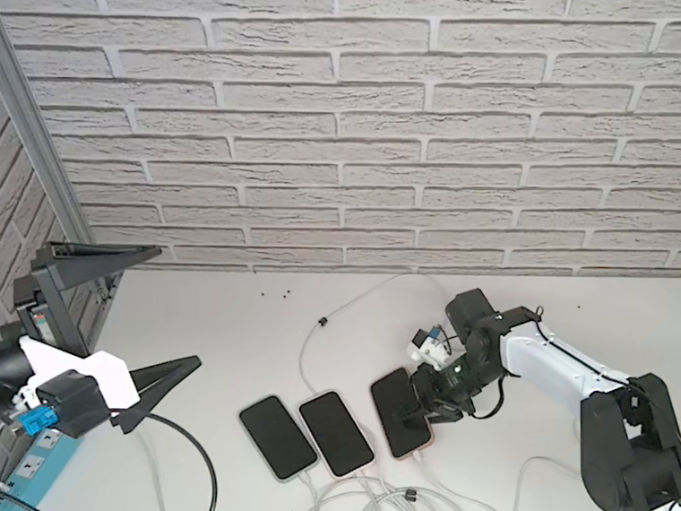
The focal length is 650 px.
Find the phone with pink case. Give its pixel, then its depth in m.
(331, 425), 1.018 m
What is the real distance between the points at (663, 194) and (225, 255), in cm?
78.7
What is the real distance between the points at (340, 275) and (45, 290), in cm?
84.4
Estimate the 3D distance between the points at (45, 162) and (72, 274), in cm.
73.3
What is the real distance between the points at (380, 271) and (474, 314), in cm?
37.2
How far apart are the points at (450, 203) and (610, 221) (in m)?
0.293
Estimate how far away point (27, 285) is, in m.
0.457
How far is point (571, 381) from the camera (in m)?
0.705
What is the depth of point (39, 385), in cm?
38.6
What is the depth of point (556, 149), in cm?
104.2
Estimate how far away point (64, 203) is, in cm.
109.7
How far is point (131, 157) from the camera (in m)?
1.055
